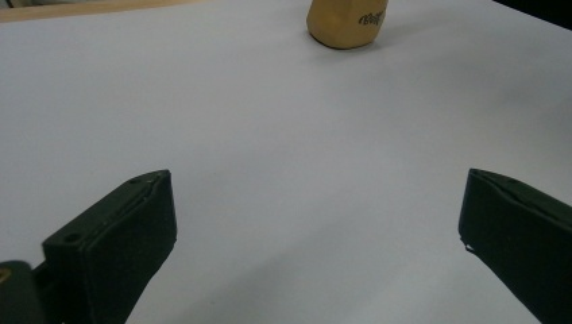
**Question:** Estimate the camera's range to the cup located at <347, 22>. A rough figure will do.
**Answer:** ~12 in.

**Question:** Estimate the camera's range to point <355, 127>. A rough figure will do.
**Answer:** ~9 in.

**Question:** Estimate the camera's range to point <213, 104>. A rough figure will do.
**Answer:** ~9 in.

